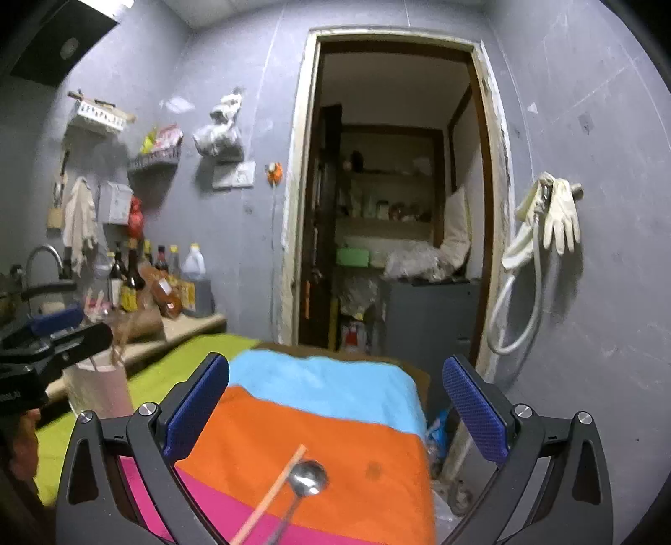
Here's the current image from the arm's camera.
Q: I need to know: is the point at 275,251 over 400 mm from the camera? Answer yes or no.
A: yes
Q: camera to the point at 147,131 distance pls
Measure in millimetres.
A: It's 831 mm away.
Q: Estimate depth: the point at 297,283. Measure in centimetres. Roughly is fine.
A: The depth is 88 cm.
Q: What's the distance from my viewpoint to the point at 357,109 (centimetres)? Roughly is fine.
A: 186 cm or so.
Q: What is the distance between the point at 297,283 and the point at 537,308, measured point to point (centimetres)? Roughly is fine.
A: Around 80 cm.
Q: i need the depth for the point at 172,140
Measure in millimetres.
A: Around 796 mm.
